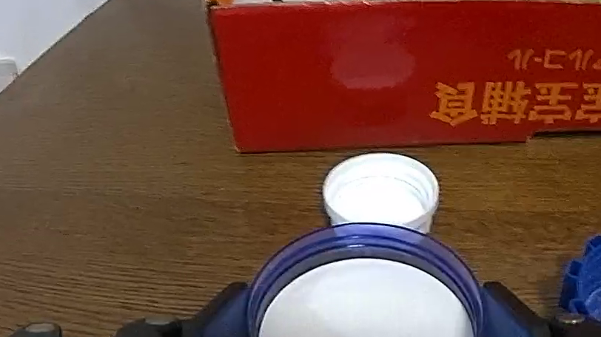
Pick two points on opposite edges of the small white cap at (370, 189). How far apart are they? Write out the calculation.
Actual size ≈ 4.1 cm
Endpoints: (323, 186), (439, 195)
Apparent size = √((439 − 323)² + (195 − 186)²) = 116 px
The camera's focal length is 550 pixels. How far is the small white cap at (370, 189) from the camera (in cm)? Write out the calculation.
Depth = focal length × actual size ÷ apparent size = 550 × 4.1 ÷ 116 = 19.4 cm
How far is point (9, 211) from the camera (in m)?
0.215
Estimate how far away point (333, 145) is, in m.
0.242
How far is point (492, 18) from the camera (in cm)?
20.4
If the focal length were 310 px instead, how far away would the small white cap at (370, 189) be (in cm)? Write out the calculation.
Depth = focal length × actual size ÷ apparent size = 310 × 4.1 ÷ 116 = 11.0 cm
